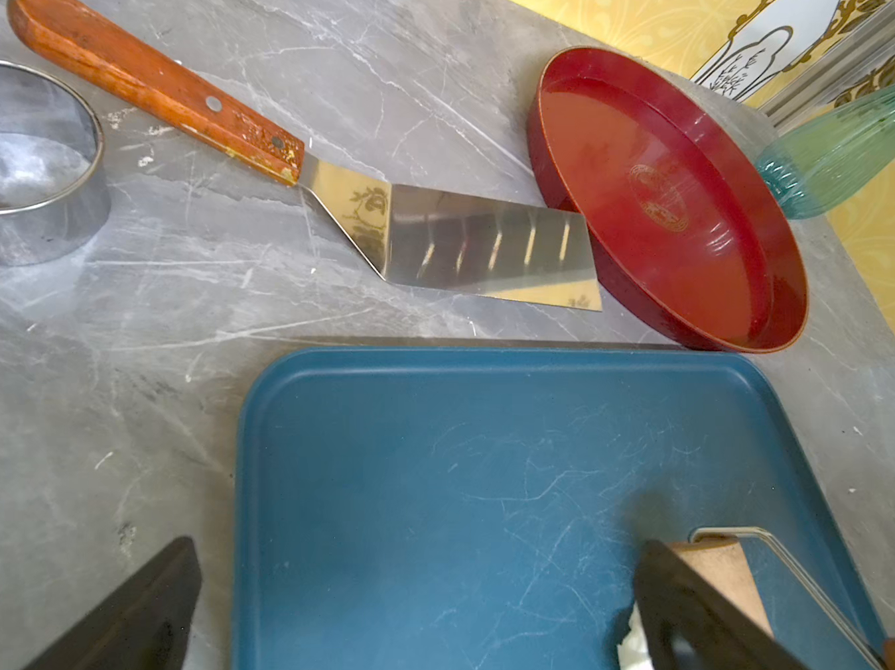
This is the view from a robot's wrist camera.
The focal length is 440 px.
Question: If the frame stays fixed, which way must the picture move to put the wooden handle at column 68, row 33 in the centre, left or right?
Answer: right

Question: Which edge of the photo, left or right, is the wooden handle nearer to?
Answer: left

